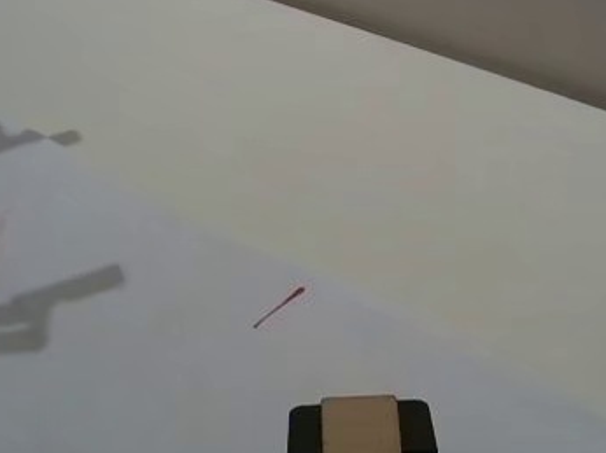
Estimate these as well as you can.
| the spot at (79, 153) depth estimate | 277 millimeters. |
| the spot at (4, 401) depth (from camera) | 211 millimeters. |
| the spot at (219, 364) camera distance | 211 millimeters. |
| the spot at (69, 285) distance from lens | 235 millimeters. |
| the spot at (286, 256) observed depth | 237 millimeters. |
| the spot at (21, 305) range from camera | 232 millimeters. |
